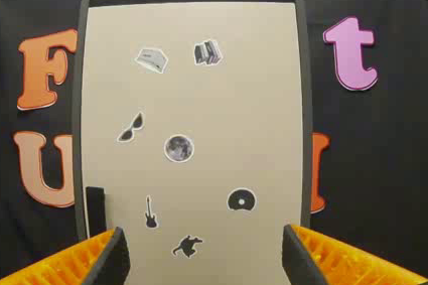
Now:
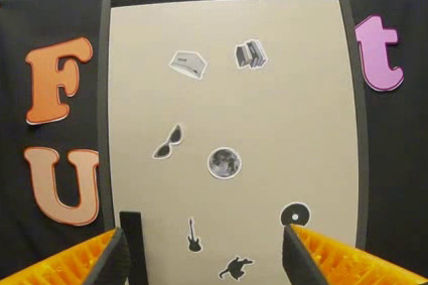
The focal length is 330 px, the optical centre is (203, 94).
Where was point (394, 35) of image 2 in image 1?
[370, 37]
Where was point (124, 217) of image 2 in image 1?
[89, 192]
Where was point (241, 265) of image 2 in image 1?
[192, 243]
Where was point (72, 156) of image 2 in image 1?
[57, 141]
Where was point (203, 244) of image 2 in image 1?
[159, 221]
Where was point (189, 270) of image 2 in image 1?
[147, 246]
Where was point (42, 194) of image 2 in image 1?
[29, 177]
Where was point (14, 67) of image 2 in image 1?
[8, 56]
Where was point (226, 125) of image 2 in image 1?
[182, 115]
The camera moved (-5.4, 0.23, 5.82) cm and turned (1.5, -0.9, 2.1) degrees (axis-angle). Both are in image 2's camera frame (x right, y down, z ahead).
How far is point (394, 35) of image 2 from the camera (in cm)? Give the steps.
Match in image 1: (370, 37)
Lens distortion: too large to triangulate
Depth by eye ≈ 95.6 cm
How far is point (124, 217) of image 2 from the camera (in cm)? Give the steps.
Match in image 1: (89, 192)
Lens distortion: too large to triangulate
Depth by eye ≈ 41.5 cm
